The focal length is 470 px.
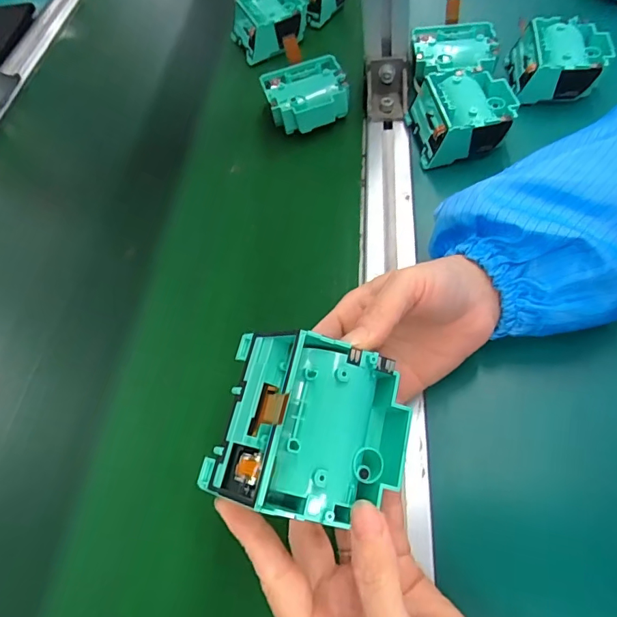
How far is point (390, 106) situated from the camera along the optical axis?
16.47 inches

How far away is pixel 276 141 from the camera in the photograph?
436 mm

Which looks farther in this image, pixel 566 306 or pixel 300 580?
pixel 566 306

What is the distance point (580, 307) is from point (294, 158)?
0.292 metres

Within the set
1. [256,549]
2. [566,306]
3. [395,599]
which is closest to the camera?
[395,599]

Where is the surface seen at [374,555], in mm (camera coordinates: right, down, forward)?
(26, 94, 186)

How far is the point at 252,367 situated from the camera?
0.223 meters

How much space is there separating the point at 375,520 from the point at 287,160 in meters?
0.345

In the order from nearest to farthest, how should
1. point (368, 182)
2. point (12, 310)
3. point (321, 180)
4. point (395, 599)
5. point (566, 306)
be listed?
1. point (395, 599)
2. point (566, 306)
3. point (368, 182)
4. point (321, 180)
5. point (12, 310)

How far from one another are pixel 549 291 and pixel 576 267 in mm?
19

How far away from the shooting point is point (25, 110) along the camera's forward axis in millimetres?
556

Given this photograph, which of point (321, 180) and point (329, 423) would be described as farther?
point (321, 180)

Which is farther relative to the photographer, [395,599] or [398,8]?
[398,8]

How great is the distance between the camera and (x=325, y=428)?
0.208 meters

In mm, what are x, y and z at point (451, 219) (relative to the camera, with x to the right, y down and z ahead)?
(86, -53, 268)

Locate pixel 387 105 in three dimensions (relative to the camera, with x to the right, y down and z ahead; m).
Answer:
(0.074, -0.191, 0.419)

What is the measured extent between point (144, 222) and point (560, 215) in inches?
21.47

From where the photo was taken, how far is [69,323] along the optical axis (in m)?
0.636

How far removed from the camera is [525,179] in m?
0.266

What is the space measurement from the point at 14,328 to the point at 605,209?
0.641 meters

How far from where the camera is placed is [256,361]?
223 millimetres

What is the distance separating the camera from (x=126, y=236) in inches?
24.96

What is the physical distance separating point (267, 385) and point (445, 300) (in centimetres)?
9.9
